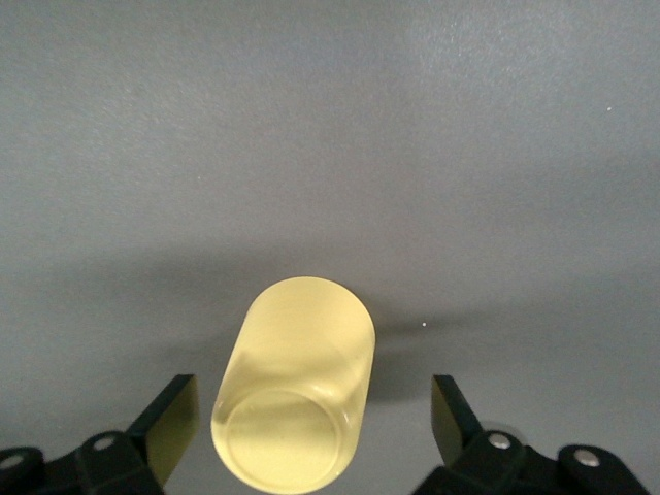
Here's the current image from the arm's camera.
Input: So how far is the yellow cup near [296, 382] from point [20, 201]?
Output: roughly 186 millimeters
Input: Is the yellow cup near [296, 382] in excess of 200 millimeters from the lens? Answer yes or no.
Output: no
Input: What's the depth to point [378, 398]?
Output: roughly 237 millimeters
